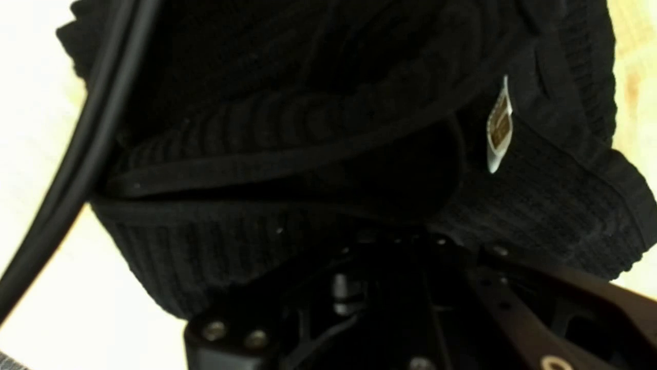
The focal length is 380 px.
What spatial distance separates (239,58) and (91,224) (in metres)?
0.100

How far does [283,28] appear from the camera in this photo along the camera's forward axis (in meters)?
0.143

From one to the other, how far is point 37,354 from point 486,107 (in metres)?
0.239

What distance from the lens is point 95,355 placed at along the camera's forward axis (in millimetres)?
190

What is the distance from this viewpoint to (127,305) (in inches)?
7.27

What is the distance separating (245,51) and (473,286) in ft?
0.368

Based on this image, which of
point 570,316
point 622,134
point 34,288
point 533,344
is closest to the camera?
point 533,344

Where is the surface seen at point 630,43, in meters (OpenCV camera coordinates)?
(0.153, -0.072, 0.191)

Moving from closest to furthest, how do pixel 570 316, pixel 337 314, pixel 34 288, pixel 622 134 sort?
pixel 570 316
pixel 337 314
pixel 34 288
pixel 622 134

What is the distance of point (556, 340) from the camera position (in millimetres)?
75

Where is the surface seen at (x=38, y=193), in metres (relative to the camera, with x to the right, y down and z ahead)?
(-0.122, 0.003, 0.158)

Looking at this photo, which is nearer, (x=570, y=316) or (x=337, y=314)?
(x=570, y=316)

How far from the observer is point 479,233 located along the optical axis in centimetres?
15.9

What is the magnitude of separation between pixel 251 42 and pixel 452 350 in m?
0.121

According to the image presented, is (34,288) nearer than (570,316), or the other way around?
(570,316)

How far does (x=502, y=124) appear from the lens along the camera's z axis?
6.31 inches

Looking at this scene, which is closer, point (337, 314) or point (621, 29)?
point (337, 314)

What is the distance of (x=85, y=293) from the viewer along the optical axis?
0.177 m

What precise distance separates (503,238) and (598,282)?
57 millimetres

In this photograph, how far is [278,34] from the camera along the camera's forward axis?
0.143 m

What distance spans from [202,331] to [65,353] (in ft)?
0.501

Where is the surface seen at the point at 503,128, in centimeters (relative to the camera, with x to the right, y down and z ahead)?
(7.4, -2.4, 16.0)

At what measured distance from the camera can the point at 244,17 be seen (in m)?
0.141
